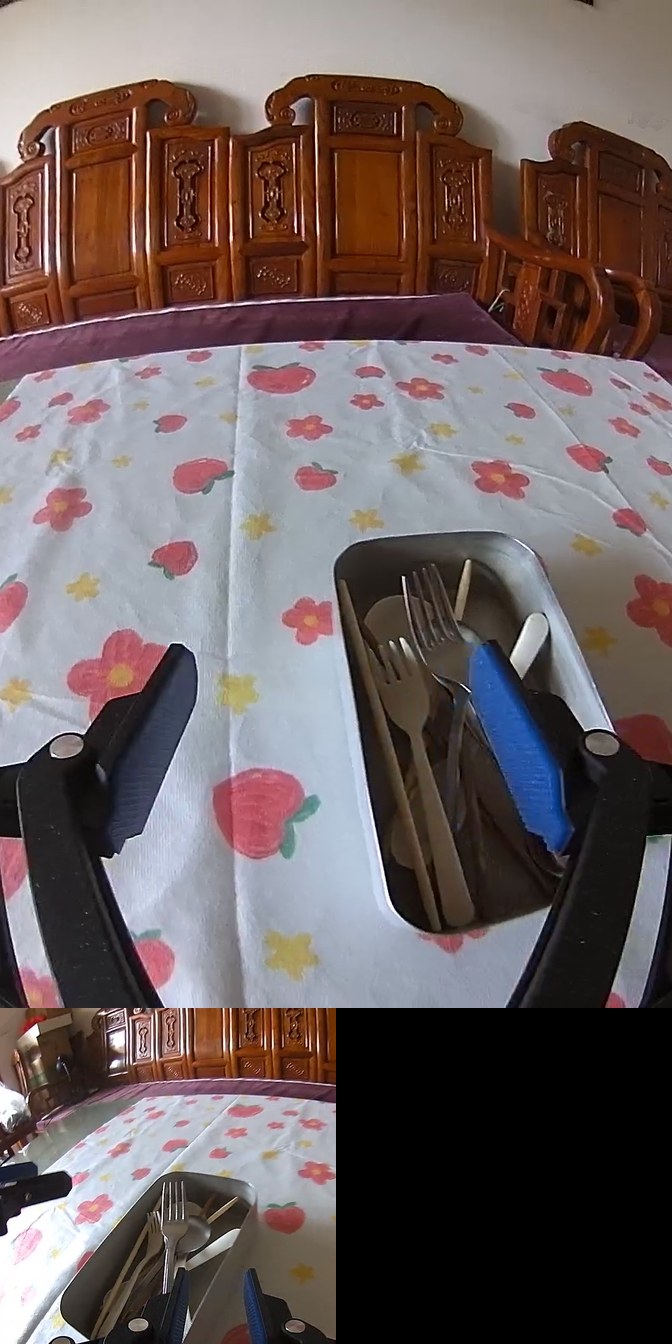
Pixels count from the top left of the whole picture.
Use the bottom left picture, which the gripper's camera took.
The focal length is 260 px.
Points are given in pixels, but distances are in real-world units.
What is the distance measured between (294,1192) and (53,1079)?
1.93m

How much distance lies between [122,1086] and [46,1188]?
65.64 inches

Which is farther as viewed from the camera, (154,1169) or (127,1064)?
(127,1064)

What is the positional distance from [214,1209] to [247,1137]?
21.5cm

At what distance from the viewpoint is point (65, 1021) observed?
1673 mm

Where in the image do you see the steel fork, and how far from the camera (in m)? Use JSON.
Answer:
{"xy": [174, 1220], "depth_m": 0.255}

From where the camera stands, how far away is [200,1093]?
111.0 cm

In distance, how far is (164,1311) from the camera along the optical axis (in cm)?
8.2

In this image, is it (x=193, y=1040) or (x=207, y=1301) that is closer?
(x=207, y=1301)

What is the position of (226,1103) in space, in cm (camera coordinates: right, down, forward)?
(14.2, -18.7, 62.5)

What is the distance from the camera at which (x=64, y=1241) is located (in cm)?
34.9

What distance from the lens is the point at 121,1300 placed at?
0.22m

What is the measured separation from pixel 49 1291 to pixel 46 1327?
0.170 ft

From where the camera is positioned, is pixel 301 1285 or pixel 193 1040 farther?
pixel 193 1040

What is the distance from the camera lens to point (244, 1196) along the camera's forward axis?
0.27 meters

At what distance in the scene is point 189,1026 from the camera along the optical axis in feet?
4.27

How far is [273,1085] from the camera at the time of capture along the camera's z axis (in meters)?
1.03

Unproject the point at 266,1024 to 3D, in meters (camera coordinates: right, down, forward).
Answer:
(0.439, -0.774, 1.053)
